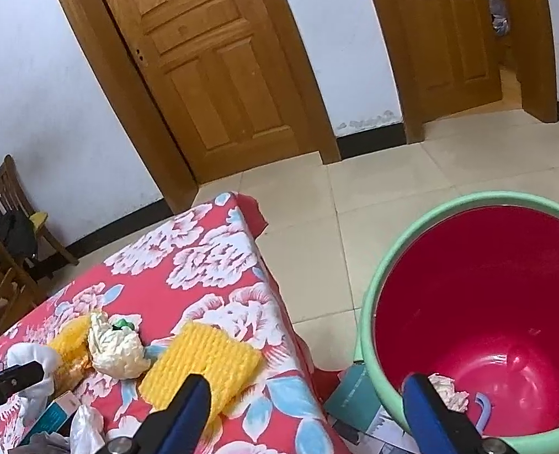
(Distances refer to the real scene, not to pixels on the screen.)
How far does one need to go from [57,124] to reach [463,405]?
2.121m

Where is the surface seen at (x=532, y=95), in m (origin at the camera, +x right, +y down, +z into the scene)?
(1.458, -0.883, 1.515)

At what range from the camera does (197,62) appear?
65.88 inches

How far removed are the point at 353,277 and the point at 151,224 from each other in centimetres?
138.7

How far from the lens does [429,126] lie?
5.728ft

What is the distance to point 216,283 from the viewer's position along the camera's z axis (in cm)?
32.0

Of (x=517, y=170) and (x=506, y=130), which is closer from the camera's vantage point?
(x=517, y=170)

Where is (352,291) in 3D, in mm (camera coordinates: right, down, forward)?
(220, 193, 995)

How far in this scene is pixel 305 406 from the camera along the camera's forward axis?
0.603ft

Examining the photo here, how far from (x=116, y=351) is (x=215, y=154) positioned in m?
1.856

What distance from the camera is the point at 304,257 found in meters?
1.204

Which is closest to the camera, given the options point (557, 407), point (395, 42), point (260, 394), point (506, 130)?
point (260, 394)

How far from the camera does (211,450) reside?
179 millimetres

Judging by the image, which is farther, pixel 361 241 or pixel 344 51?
pixel 344 51

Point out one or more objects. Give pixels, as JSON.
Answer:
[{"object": "crumpled paper", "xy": [451, 394]}]

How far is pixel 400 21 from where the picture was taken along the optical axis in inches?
50.96

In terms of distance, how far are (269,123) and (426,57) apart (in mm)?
968

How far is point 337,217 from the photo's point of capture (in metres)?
1.330
